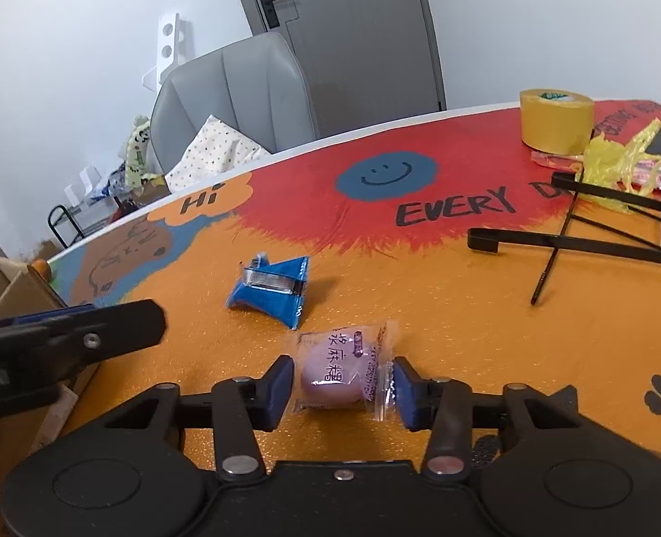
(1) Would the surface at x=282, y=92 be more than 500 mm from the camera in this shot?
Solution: yes
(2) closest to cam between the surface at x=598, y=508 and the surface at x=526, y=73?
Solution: surface at x=598, y=508
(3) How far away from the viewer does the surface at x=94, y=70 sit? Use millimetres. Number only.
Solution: 1388
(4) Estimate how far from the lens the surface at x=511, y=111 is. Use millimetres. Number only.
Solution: 378
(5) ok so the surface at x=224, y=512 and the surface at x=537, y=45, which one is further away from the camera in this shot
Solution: surface at x=537, y=45
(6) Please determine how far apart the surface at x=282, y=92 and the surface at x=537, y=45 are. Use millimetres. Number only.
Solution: 737
